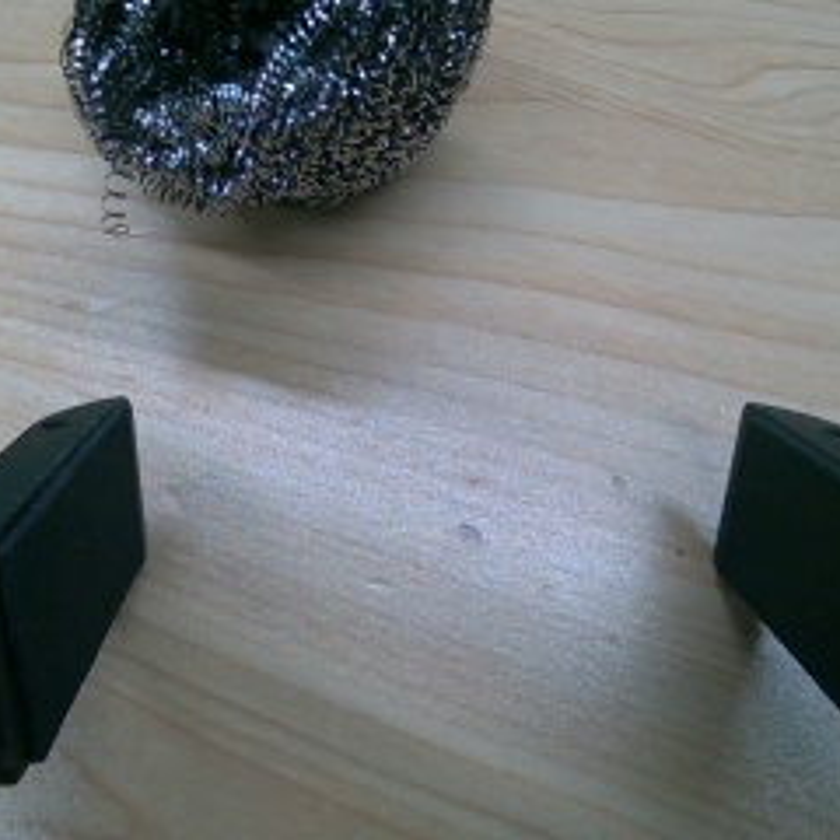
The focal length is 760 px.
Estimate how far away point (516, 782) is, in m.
0.09
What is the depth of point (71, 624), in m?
0.07
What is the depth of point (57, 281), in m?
0.12
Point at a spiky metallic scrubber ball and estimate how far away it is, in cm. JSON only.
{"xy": [260, 103], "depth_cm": 9.1}
